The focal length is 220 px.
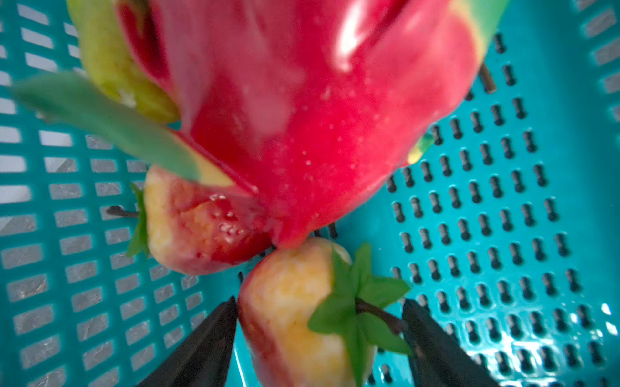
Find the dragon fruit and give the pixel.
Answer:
(302, 117)

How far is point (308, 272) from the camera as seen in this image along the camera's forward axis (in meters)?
0.080

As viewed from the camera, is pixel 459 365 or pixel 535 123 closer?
pixel 459 365

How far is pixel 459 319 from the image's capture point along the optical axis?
4.26 inches

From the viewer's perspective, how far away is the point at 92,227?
0.093 metres

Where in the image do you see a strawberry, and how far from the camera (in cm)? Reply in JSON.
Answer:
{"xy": [291, 314], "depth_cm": 7.5}

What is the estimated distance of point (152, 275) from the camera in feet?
0.354

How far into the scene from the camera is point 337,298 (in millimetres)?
77

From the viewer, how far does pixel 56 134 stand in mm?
89

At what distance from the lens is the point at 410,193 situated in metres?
0.112

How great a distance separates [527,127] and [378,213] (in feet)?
0.250

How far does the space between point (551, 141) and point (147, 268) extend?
19.7cm

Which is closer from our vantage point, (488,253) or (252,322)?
(252,322)

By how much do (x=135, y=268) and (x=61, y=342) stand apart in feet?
0.099

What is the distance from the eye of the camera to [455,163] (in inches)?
4.23

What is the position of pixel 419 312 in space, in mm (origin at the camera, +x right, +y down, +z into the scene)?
(39, 42, 80)

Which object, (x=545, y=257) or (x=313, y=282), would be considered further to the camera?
(x=545, y=257)

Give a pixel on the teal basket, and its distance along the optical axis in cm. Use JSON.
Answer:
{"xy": [503, 234], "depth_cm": 10.3}

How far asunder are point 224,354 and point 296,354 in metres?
0.030

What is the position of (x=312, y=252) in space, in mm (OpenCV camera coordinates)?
(-1, 23, 85)
